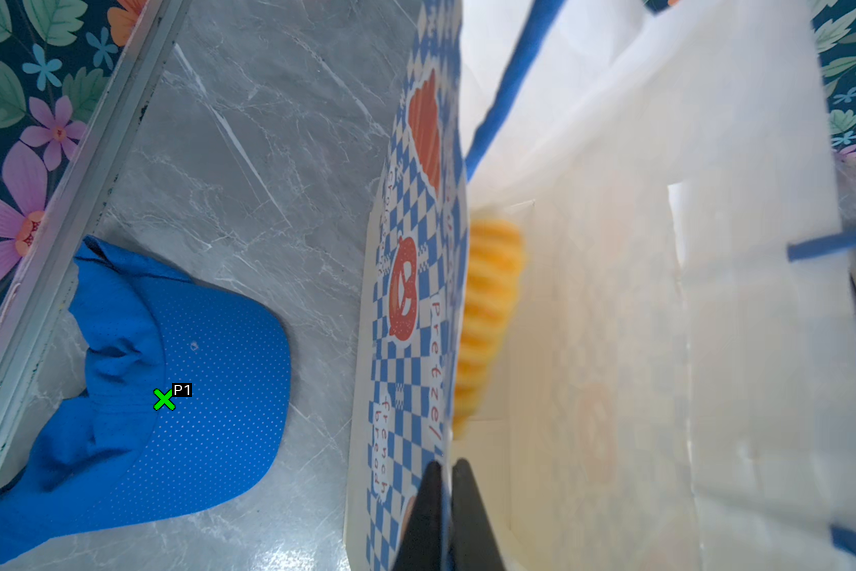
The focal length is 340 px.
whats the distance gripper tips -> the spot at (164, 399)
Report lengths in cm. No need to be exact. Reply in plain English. Distance from the fingertips to the spot at (164, 399): 26 cm.
